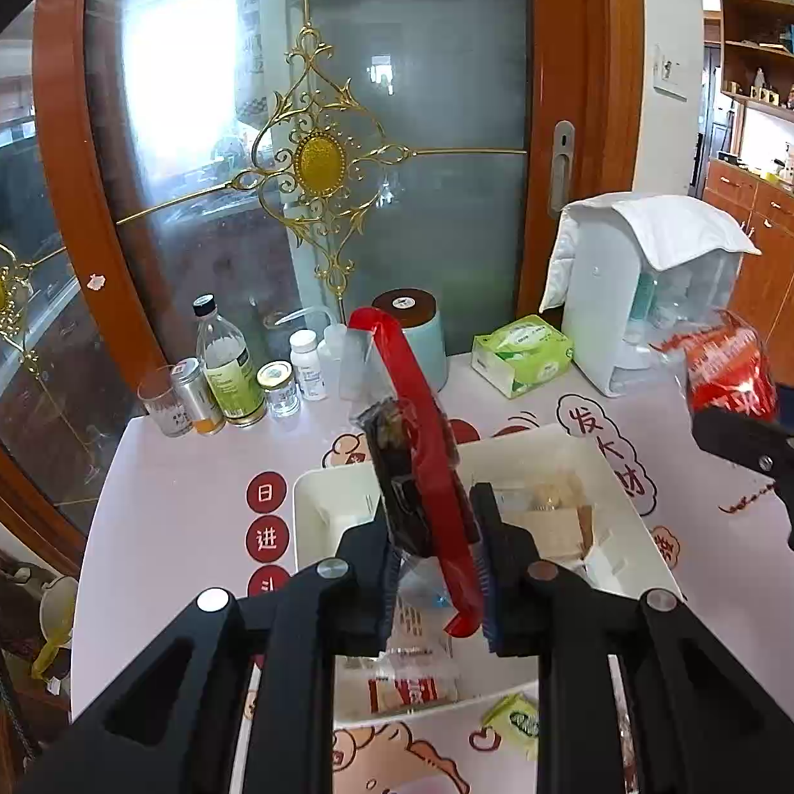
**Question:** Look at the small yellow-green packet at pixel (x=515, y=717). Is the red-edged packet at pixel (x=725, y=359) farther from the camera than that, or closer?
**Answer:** closer

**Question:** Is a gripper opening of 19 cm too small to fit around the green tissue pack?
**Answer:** No.

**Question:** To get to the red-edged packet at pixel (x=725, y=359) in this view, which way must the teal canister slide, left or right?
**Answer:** right

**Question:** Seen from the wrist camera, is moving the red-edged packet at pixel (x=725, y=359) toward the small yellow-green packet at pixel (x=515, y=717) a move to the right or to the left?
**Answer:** left

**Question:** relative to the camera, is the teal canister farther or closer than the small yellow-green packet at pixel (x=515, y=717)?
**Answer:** farther

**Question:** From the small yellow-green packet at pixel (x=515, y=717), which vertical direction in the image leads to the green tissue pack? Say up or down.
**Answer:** up

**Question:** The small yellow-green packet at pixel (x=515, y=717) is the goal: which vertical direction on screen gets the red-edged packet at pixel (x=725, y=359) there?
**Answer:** down

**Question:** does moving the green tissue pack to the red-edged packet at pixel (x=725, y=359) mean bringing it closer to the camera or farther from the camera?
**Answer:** closer

